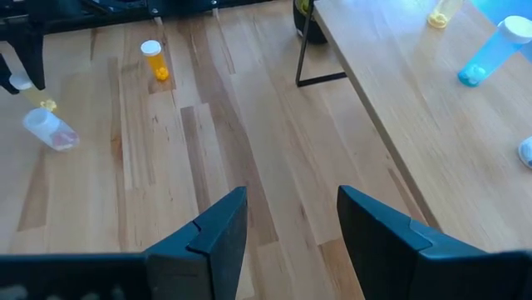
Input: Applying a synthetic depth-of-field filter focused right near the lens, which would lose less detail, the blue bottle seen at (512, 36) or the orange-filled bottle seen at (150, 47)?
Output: the blue bottle
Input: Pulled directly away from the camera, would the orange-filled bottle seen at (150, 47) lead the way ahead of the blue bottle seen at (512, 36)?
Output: yes
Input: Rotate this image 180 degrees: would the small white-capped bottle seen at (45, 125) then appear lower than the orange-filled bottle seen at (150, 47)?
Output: no
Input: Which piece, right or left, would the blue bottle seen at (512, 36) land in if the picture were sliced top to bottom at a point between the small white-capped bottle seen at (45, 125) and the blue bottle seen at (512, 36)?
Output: right
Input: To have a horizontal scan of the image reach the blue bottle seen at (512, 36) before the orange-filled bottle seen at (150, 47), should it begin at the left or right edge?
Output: right
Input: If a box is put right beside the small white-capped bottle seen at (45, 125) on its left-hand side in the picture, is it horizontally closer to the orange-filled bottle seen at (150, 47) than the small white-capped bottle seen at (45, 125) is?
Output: no
